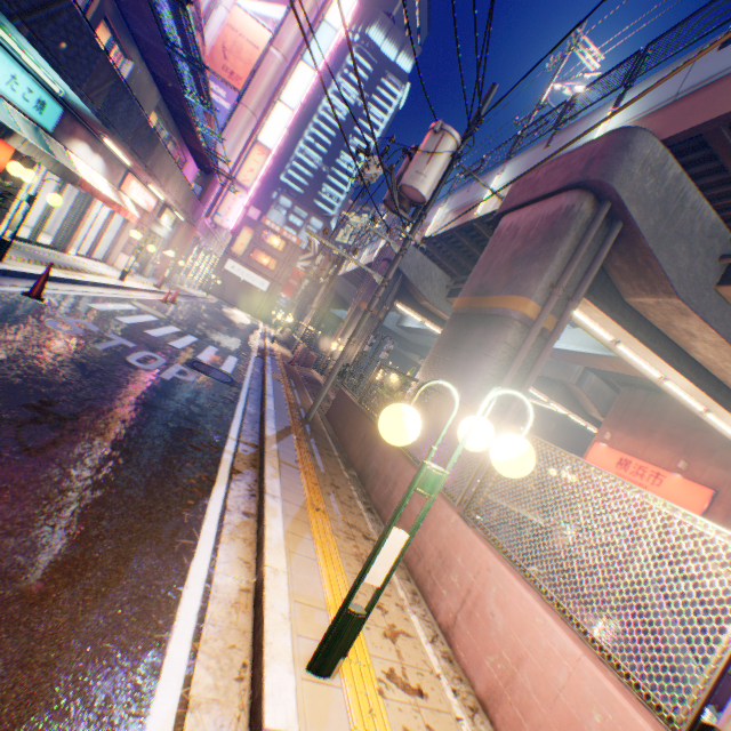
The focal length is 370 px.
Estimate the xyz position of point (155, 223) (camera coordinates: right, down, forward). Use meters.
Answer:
(-10.93, -7.42, 19.06)

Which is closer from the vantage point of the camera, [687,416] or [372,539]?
[372,539]

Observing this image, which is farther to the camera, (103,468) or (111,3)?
(111,3)

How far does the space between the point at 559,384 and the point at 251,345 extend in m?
22.0

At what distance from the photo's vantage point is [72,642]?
216 centimetres

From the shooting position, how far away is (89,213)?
554 inches

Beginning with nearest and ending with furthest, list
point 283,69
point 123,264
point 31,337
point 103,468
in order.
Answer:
point 103,468, point 31,337, point 123,264, point 283,69

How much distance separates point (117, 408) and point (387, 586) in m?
4.33

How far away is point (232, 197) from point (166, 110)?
12.9 metres

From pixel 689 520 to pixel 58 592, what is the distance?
4.20 meters

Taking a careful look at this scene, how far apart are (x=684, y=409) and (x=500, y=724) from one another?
24034 millimetres

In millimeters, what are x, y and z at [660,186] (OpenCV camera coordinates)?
(6475, -3920, 8016)

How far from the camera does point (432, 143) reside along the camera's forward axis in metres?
8.45

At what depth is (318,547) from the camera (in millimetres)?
4078

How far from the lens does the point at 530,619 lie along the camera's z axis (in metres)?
3.06

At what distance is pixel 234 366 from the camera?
1234 cm

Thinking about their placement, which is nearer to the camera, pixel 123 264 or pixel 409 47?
pixel 123 264

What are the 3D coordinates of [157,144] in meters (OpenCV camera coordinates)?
(-7.42, -7.87, 13.01)

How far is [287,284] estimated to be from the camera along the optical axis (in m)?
53.1

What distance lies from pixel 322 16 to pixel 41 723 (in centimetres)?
3818

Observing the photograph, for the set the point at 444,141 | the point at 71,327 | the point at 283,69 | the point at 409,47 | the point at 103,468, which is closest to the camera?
the point at 103,468

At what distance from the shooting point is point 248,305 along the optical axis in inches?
2029

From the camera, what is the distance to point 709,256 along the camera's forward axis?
8.70m
